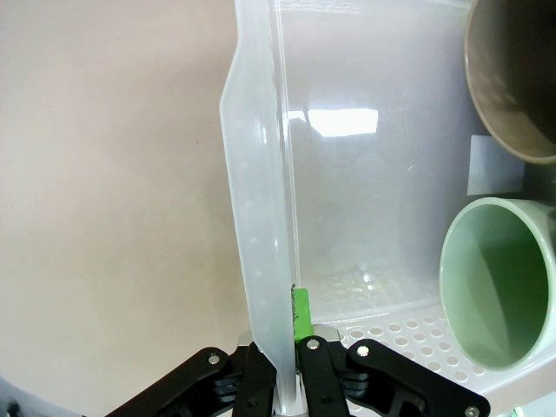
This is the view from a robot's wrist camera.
<question>In this picture, how far from the camera is the thin translucent wall at [261, 261]?
(A) 8.8 centimeters
(B) 18.4 centimeters</question>
<answer>(A) 8.8 centimeters</answer>
<question>I'd like the distance from the camera to pixel [168, 258].
(A) 19.9 centimeters
(B) 35.1 centimeters</question>
<answer>(A) 19.9 centimeters</answer>
<question>Report the depth value at pixel [467, 238].
(A) 77.5 centimeters
(B) 16.9 centimeters
(C) 36.2 centimeters
(D) 165.9 centimeters</question>
<answer>(B) 16.9 centimeters</answer>
<question>Checking: how far is pixel [163, 116] from my camera right now?
(A) 26.1 centimeters
(B) 16.8 centimeters</question>
<answer>(B) 16.8 centimeters</answer>
<question>At what distance from the camera does pixel [215, 178] appear?
(A) 61.6 centimeters
(B) 9.7 centimeters
(C) 17.9 centimeters
(D) 33.2 centimeters</question>
<answer>(C) 17.9 centimeters</answer>
<question>Is pixel [470, 312] less than 30 centimeters away from where the picture was taken?
(A) Yes
(B) No</question>
<answer>(A) Yes</answer>
<question>Quick sanity check: pixel [190, 50] more than 25 centimeters out from the camera?
(A) Yes
(B) No</question>
<answer>(B) No</answer>
<question>Calculate the distance from the thin translucent wall at [261, 261] to pixel [467, 238].
(A) 9.3 centimeters
(B) 14.6 centimeters</question>
<answer>(B) 14.6 centimeters</answer>
